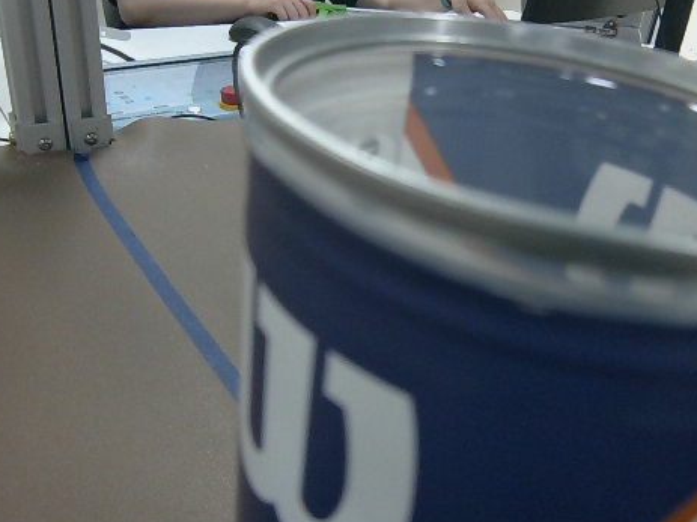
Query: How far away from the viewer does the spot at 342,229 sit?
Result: 12 cm
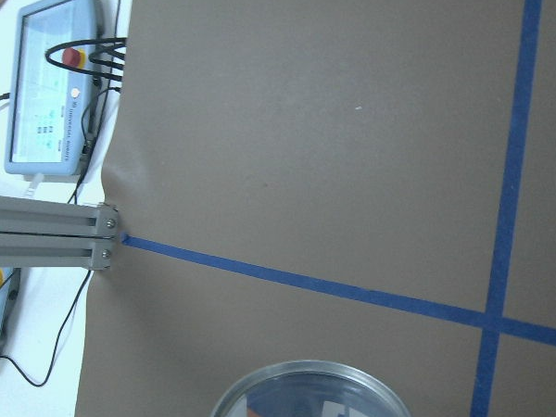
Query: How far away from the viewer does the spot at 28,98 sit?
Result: 74 cm
